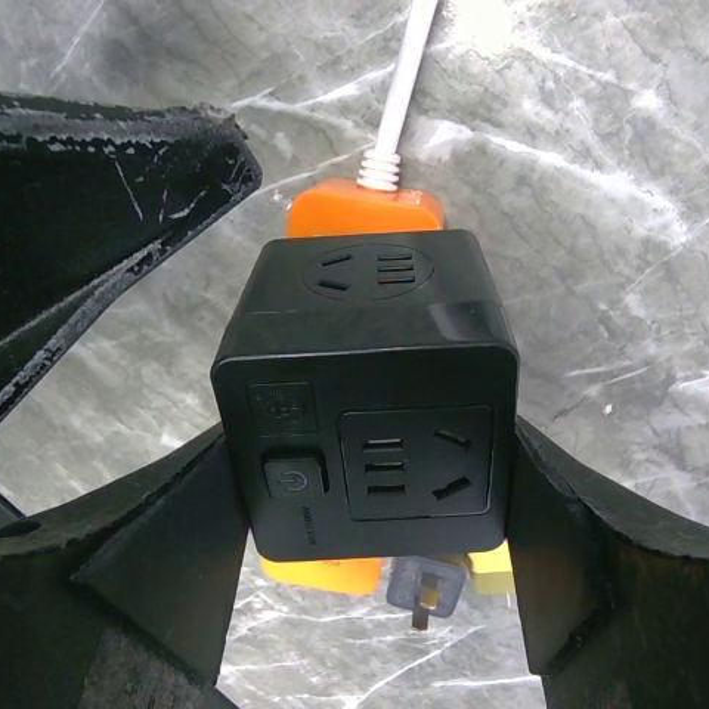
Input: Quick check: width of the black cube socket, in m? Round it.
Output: 0.06 meters
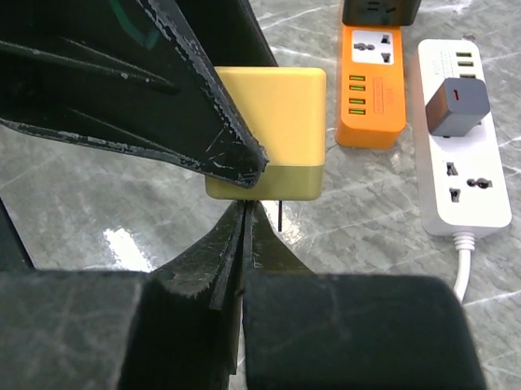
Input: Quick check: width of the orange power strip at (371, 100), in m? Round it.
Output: 0.05 meters
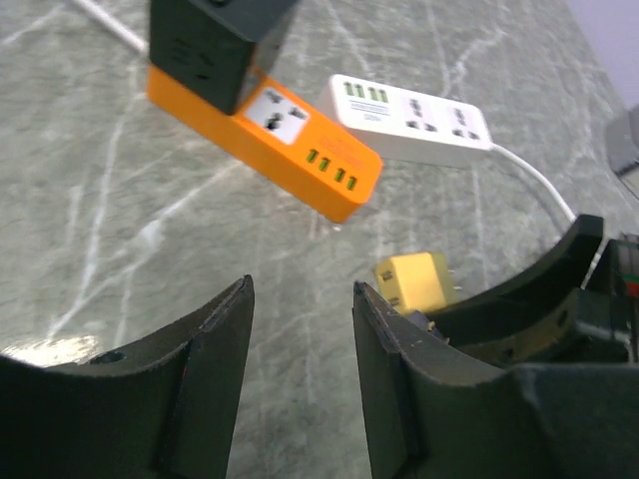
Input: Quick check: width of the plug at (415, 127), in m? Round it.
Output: 0.06 meters
